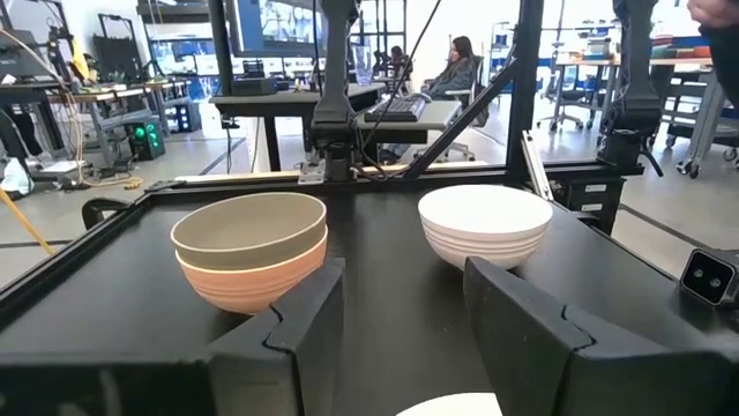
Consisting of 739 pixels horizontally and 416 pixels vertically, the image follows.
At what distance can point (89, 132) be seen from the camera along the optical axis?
443.5 cm

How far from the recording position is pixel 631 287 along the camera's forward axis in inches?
16.16

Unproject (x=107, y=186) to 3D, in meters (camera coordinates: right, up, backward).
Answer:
(-2.713, 0.257, -3.797)

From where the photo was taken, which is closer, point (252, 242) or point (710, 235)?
point (252, 242)

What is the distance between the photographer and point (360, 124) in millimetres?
1141

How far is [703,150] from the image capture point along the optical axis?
3.60 meters

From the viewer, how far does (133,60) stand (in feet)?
15.05

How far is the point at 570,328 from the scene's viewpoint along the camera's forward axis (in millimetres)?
65

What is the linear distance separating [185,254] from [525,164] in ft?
2.21

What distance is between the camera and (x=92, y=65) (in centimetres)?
418.5

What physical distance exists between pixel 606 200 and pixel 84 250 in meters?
0.98

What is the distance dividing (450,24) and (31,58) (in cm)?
437.1

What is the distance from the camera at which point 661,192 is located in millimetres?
3168

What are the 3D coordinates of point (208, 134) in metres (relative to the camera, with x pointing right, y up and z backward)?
(-2.499, 1.174, -5.673)

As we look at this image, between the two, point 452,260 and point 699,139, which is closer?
point 452,260

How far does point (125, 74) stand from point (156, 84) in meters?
0.34

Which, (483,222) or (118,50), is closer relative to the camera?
(483,222)

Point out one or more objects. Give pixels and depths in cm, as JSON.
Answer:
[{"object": "salmon-orange bowl", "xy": [251, 281], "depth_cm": 32.8}]
